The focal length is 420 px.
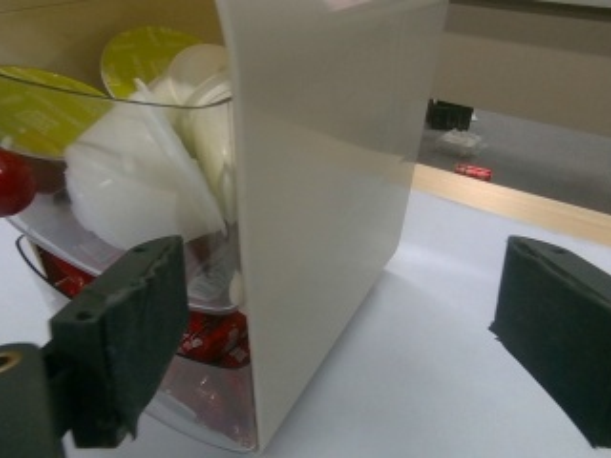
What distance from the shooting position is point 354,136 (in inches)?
5.37

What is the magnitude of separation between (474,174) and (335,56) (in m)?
1.778

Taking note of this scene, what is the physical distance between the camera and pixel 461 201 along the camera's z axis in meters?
0.383

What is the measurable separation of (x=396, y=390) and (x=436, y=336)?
0.045 metres

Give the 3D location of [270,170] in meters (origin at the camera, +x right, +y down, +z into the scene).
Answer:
(-0.008, -0.014, 0.097)

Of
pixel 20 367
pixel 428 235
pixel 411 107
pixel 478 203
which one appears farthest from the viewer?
pixel 478 203

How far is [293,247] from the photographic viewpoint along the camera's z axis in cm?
12.3

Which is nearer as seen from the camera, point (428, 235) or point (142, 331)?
point (142, 331)

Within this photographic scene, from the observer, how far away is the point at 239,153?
0.086 metres

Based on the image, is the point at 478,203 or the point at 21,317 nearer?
the point at 21,317

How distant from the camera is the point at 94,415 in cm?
6.4

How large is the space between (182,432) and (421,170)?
338 mm

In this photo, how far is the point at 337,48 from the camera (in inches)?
4.19

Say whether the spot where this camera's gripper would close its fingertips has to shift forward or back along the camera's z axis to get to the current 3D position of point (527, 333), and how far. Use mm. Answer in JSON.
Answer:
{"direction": "back", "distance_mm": 28}

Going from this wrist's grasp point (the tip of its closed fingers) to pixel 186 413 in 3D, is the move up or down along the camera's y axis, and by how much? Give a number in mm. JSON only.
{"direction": "down", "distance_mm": 69}

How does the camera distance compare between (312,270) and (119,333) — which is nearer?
(119,333)

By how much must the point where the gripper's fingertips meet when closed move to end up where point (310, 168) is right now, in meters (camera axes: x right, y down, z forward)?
(-0.007, -0.023, 0.003)

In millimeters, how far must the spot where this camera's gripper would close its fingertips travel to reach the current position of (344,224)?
47

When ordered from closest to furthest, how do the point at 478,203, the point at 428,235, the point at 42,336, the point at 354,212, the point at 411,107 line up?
the point at 354,212
the point at 411,107
the point at 42,336
the point at 428,235
the point at 478,203

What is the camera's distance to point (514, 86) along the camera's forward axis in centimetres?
140.6

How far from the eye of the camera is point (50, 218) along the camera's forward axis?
110mm

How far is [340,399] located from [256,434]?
0.062 metres

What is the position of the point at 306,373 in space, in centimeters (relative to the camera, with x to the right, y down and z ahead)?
(0.0, 6.4, 18.3)

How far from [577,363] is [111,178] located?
111mm

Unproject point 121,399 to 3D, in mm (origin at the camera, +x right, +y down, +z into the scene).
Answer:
(-29, 27, 65)

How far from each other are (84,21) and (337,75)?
0.120 m

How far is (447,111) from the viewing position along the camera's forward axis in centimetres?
205.1
